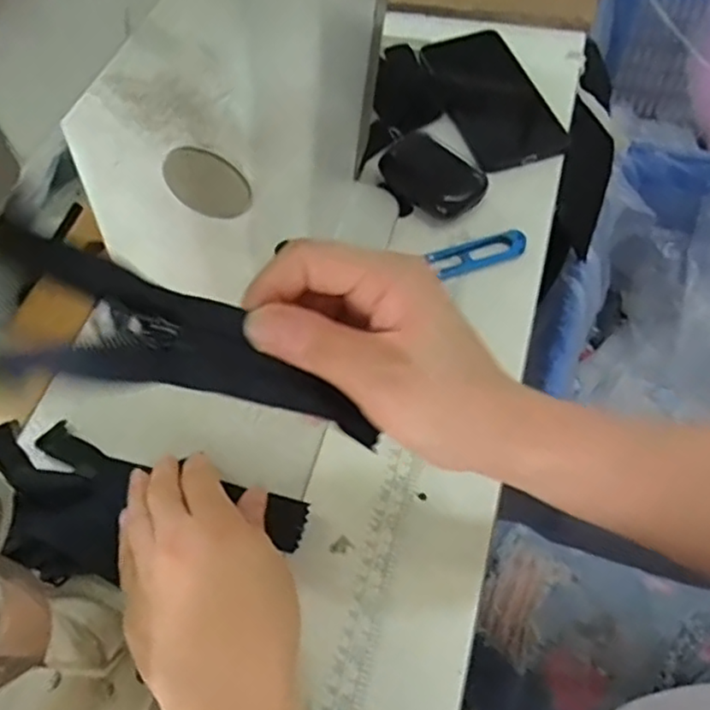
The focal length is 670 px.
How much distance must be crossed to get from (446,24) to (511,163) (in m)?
0.199

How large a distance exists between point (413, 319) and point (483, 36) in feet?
1.621

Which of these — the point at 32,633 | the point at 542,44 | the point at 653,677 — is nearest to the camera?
the point at 32,633

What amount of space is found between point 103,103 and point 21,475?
8.62 inches

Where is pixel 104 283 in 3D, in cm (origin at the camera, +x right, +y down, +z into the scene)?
(-8.4, -2.4, 22.6)

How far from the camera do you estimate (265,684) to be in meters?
0.279

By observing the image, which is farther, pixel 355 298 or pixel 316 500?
pixel 316 500

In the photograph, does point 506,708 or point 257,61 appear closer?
point 257,61

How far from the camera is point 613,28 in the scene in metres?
1.203

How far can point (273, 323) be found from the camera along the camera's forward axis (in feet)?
0.802

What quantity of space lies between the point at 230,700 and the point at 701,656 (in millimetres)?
376

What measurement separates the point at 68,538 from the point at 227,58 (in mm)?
265

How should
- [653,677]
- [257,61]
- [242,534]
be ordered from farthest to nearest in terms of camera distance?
[653,677] → [242,534] → [257,61]

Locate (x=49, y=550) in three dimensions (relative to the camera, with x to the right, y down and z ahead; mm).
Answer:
(-167, 106, 366)

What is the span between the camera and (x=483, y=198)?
52.6cm

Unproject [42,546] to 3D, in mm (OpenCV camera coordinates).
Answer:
(-171, 104, 367)

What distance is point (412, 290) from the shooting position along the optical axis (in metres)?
0.257

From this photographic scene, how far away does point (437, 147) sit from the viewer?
543mm

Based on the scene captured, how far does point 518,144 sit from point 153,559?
42.7cm

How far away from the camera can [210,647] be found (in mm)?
286

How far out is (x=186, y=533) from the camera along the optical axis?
33.5 cm

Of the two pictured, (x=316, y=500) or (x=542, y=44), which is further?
(x=542, y=44)

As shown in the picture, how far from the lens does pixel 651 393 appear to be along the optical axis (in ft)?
2.332
